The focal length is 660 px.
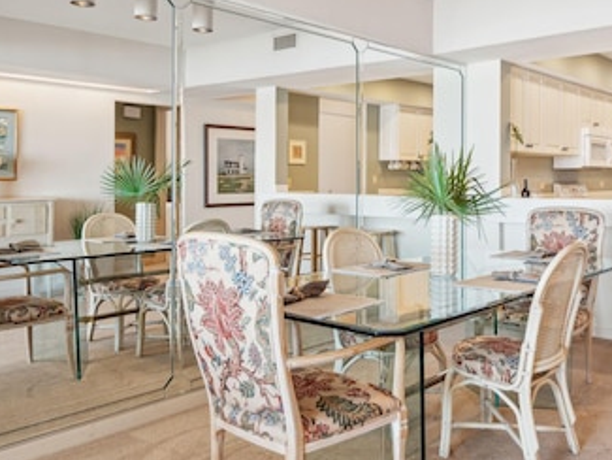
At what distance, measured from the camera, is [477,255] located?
497cm

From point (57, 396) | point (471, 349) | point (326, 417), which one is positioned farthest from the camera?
point (57, 396)

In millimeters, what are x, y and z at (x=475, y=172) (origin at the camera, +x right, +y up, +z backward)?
(1341, 452, -5034)

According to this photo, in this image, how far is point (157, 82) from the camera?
3429 millimetres

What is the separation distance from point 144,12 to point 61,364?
1.67 metres

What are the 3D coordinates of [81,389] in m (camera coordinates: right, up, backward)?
(-0.98, -0.71, -3.24)

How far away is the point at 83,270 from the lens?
3214 mm

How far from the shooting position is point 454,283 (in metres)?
2.79

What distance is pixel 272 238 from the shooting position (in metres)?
3.92

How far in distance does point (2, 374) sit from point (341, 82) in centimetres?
265

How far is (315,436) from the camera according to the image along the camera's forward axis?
6.53ft

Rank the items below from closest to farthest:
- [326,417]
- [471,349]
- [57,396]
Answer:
[326,417] < [471,349] < [57,396]

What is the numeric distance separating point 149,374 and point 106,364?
0.23 m

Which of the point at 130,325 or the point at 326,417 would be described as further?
the point at 130,325

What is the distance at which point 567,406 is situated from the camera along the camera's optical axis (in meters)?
2.58

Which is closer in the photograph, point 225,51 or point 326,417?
point 326,417

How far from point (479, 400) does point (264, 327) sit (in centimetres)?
175

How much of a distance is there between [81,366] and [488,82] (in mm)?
3442

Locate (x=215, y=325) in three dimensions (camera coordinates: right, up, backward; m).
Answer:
(-0.25, -0.28, -2.05)

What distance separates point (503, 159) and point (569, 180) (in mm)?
2532

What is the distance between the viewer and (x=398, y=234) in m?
4.98

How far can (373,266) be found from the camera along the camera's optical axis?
3199mm

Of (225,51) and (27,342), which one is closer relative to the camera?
(27,342)
